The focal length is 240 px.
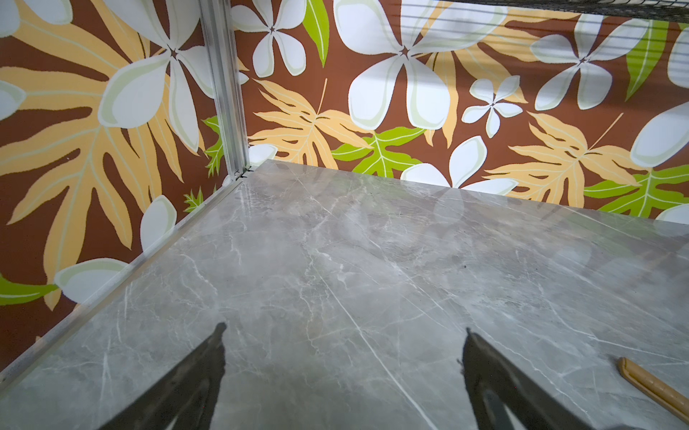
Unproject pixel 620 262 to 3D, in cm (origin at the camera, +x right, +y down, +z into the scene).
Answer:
(40.9, 6.8, 35.6)

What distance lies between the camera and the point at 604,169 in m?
0.449

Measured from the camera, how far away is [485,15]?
36.6 cm

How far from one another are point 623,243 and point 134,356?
667mm

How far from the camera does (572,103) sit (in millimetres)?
406

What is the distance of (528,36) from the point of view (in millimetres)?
372

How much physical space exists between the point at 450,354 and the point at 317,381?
0.125 m

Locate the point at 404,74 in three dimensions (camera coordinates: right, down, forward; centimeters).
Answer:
(10.7, -22.7, 42.4)

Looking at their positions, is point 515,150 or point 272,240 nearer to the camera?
point 272,240

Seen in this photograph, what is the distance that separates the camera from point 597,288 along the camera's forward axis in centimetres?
31.0

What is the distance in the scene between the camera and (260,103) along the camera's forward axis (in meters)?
0.487

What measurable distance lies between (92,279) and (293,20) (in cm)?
45.2

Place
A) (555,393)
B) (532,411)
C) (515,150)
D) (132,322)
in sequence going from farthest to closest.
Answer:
1. (515,150)
2. (132,322)
3. (555,393)
4. (532,411)

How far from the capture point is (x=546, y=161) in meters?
0.458

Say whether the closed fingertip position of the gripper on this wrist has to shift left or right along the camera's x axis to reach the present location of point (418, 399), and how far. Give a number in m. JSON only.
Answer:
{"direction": "right", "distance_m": 0.062}

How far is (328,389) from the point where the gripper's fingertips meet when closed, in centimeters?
13.4

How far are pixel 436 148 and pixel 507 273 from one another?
0.254 metres

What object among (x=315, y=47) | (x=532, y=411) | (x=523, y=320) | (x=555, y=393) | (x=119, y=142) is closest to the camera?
(x=532, y=411)

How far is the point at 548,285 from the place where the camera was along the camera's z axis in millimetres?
307

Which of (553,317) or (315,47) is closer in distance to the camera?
(553,317)

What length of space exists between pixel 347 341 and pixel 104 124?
1.152 feet

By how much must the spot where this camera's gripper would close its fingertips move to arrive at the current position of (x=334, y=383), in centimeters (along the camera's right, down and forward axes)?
(-0.6, 8.2, 10.7)

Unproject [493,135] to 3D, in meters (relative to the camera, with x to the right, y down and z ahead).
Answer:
(0.280, -0.135, 0.451)

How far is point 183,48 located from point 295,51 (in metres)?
0.175

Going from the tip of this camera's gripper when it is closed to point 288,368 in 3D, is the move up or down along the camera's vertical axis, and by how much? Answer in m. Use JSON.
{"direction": "down", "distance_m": 0.074}

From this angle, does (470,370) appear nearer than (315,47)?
Yes

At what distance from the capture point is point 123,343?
213mm
